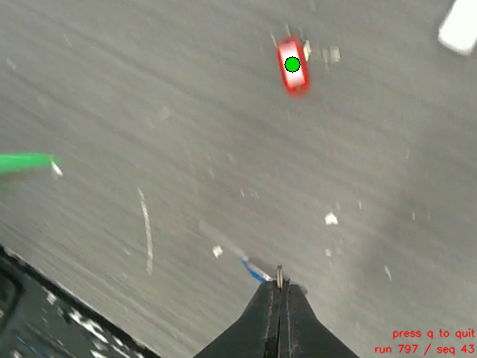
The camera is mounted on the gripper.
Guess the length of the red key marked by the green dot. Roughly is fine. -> roughly 5 cm
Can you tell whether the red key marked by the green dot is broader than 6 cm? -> no
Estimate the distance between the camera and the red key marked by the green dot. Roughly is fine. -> roughly 38 cm
